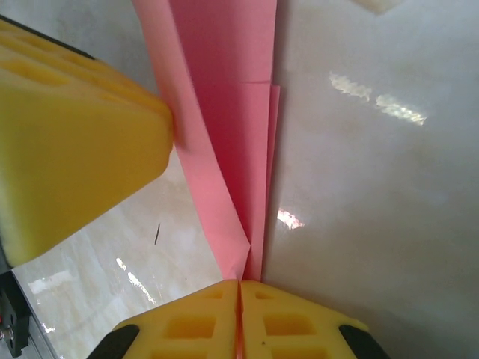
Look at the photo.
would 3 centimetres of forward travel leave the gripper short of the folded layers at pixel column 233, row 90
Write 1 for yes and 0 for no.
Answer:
0
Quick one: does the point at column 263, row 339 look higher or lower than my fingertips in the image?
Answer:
lower
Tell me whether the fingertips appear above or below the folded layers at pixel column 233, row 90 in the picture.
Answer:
below
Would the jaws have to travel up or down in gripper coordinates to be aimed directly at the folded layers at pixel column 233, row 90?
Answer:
up
